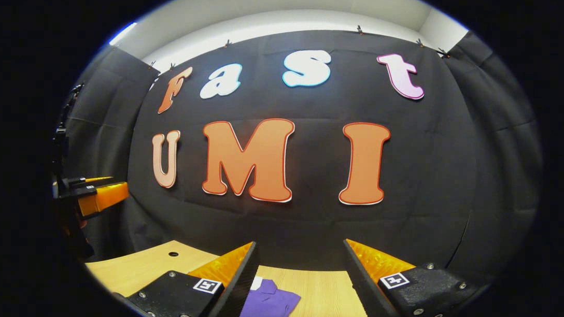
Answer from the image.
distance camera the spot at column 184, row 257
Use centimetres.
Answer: roughly 55.0 cm
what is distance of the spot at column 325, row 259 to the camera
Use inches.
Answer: roughly 21.1 in
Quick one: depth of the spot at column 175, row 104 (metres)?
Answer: roughly 0.676 m
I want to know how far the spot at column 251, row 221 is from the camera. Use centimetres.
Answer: roughly 57.5 cm
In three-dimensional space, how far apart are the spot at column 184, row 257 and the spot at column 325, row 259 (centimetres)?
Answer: roughly 65.0 cm
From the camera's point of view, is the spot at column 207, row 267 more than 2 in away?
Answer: yes
